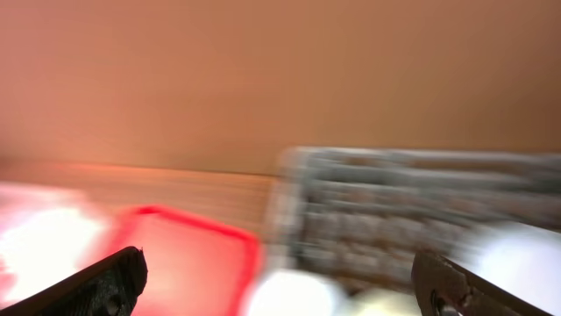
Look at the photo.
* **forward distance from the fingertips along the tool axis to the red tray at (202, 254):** 30.6 cm
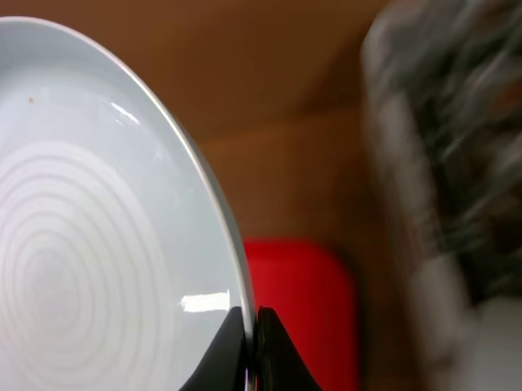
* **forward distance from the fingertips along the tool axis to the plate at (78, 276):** 3.6 cm
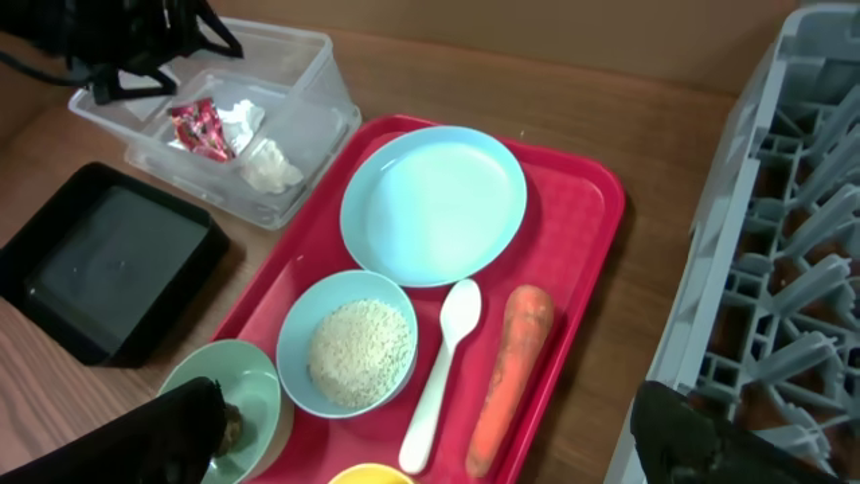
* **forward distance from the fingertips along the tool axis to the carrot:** 21.3 cm
